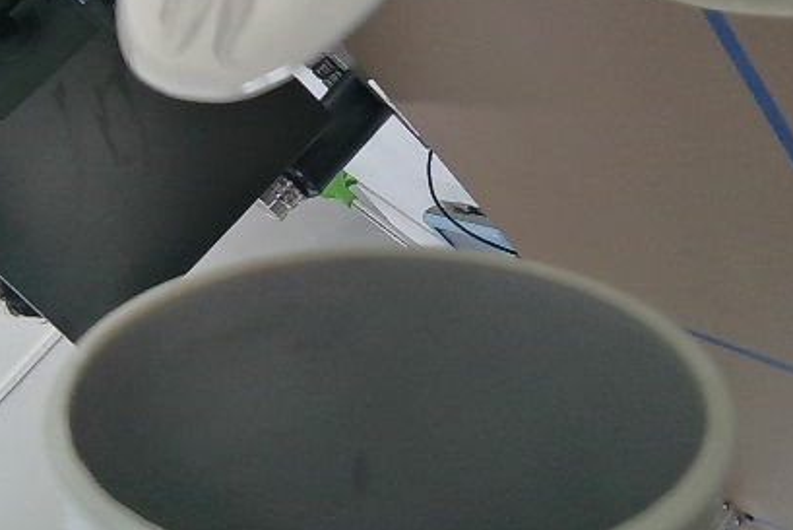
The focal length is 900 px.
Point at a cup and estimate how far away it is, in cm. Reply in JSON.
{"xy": [371, 468], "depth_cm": 15.1}
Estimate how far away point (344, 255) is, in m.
0.15
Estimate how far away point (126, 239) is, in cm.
79.7
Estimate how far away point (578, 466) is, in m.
0.14
